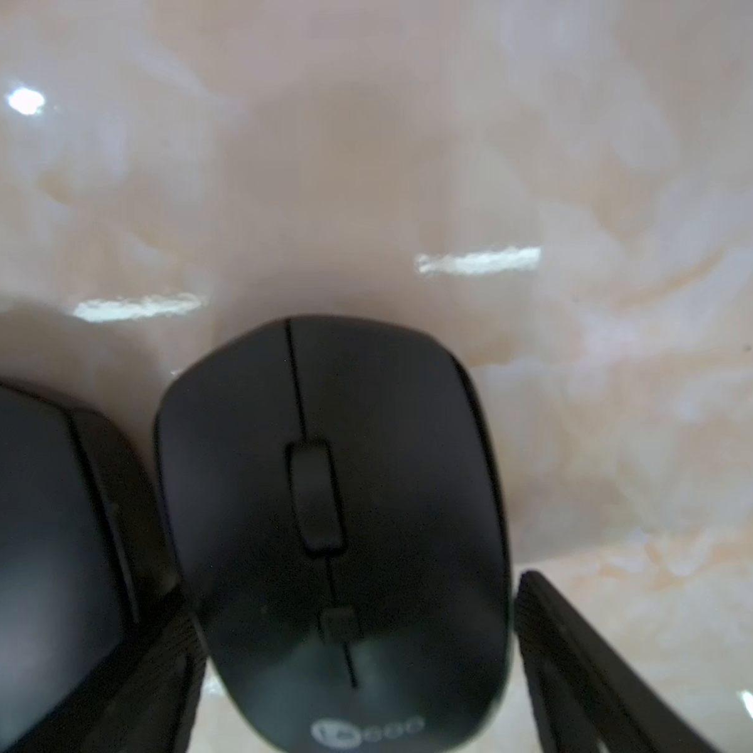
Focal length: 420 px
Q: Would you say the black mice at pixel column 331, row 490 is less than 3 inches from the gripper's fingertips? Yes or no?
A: Yes.
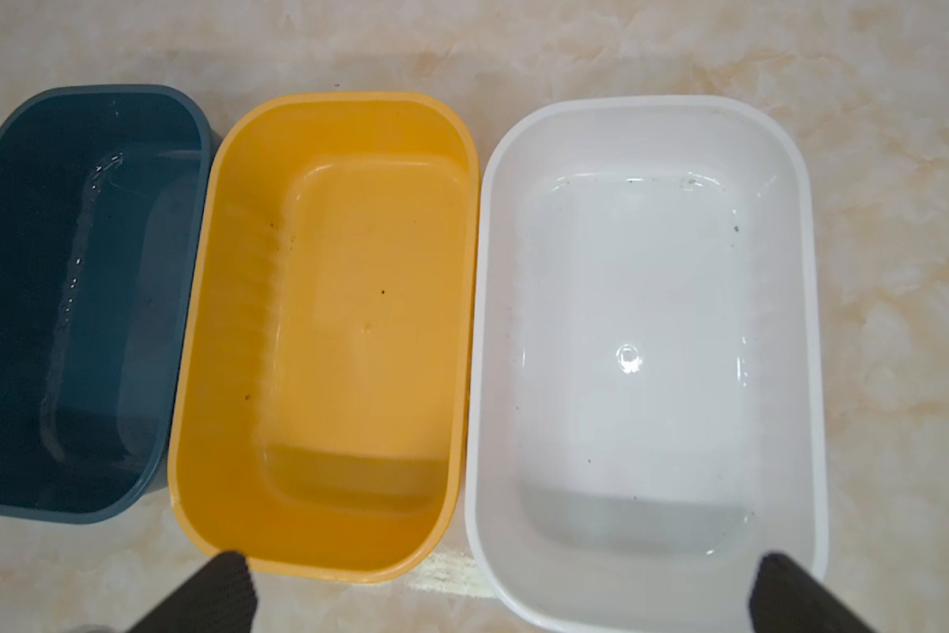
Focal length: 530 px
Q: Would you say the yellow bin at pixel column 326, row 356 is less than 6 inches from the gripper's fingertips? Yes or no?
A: No.
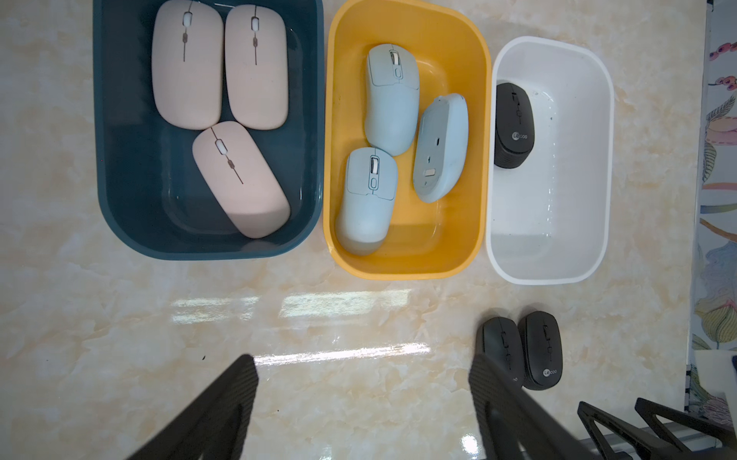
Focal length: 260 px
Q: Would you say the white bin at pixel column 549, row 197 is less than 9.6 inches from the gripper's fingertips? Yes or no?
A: No.
